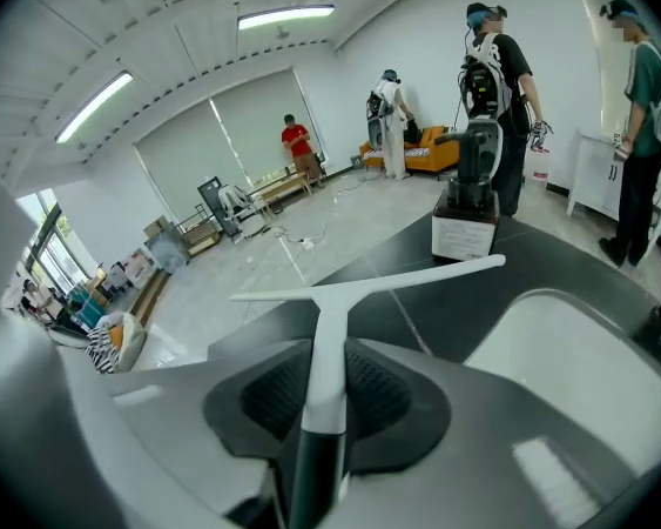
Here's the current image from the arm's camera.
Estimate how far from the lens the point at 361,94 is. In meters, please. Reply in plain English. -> The point at 361,94 is at a depth of 2.917 m.
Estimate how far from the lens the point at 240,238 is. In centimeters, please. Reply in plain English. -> The range from the camera to the point at 240,238 is 294.3 cm.
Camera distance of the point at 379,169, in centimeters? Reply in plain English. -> The point at 379,169 has a depth from the camera of 342.8 cm.
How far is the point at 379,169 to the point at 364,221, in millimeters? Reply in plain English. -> The distance separating the point at 379,169 and the point at 364,221 is roughly 2209 mm.
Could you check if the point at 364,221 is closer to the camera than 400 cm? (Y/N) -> Y
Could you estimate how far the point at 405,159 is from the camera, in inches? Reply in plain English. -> The z-distance from the camera to the point at 405,159 is 95.4 in.
